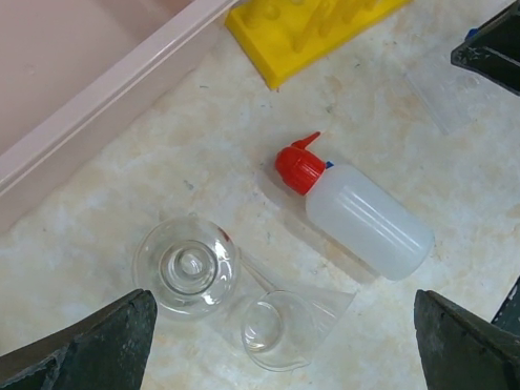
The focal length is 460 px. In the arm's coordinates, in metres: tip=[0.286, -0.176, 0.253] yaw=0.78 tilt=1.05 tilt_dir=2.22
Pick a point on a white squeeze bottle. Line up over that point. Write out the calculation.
White squeeze bottle: pixel (354, 209)
Where the gripper would land: (219, 313)
Offset right in the image: about 0.104 m
Offset up in the image: about 0.084 m
Image right, in the arm's axes = (cos(yaw), sin(yaw)) = (cos(0.78), sin(0.78)) = (0.711, 0.703)
Image up, in the arm's axes = (-sin(yaw), cos(yaw)) = (-0.703, 0.711)
Move = offset right * image right + offset up * image up = 0.104 * (0.711, 0.703) + 0.084 * (-0.703, 0.711) = (0.015, 0.133) m
Goal = tip + move = (0.286, -0.176) + (0.015, 0.133) = (0.301, -0.043) m
Distance to move = sqrt(0.015^2 + 0.133^2) = 0.134 m
Lined up already (within 0.02 m)? 0.134 >= 0.02, so no
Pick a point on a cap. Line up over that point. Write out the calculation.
Cap: pixel (298, 164)
Where the gripper would land: (219, 313)
Offset right in the image: about 0.057 m
Offset up in the image: about 0.121 m
Image right, in the arm's axes = (cos(yaw), sin(yaw)) = (cos(0.78), sin(0.78)) = (0.711, 0.703)
Image up, in the arm's axes = (-sin(yaw), cos(yaw)) = (-0.703, 0.711)
Move = offset right * image right + offset up * image up = 0.057 * (0.711, 0.703) + 0.121 * (-0.703, 0.711) = (-0.045, 0.126) m
Goal = tip + move = (0.286, -0.176) + (-0.045, 0.126) = (0.241, -0.050) m
Distance to move = sqrt((-0.045)^2 + 0.126^2) = 0.134 m
Lined up already (within 0.02 m)? 0.134 >= 0.02, so no
